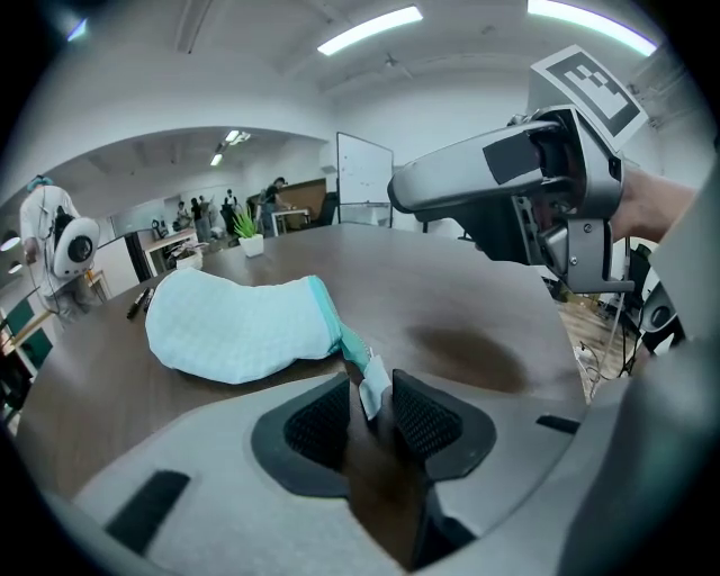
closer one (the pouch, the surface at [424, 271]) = pouch
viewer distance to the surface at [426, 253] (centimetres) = 38.9
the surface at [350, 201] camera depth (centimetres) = 209.0
